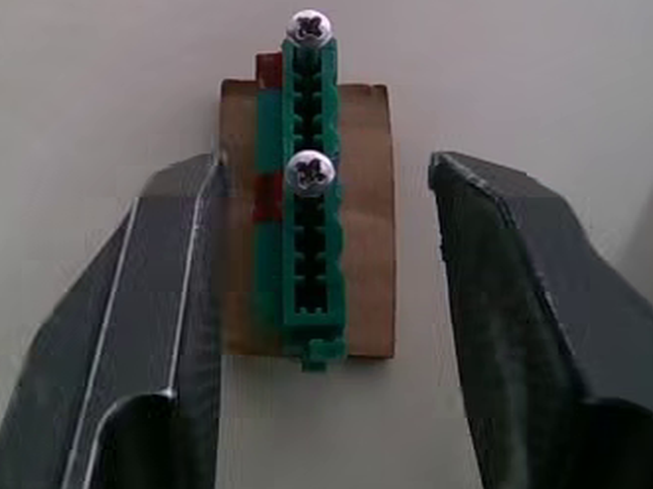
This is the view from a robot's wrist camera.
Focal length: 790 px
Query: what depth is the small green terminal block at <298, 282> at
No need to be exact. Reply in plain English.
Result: The small green terminal block at <298, 282> sits 10 centimeters from the camera.
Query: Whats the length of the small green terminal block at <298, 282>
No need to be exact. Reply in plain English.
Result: Based on the photo, the length of the small green terminal block at <298, 282> is estimated at 5 centimeters.
